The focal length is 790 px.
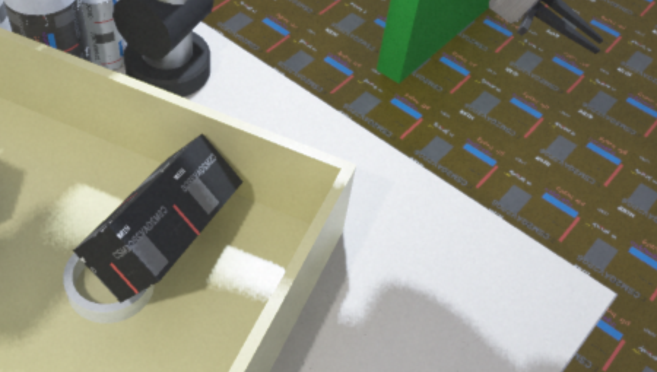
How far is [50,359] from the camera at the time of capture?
0.79 m

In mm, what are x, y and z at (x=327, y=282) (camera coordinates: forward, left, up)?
(890, 2, -108)

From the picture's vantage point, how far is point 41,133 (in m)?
0.98

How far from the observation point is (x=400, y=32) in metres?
2.15

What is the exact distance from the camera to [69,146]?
970 mm

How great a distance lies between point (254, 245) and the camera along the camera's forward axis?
90.7 cm

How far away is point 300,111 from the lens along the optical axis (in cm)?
105.2

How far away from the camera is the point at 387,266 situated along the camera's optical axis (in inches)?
35.91

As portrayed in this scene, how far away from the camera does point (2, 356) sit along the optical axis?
31.09 inches

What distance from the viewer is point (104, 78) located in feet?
2.93
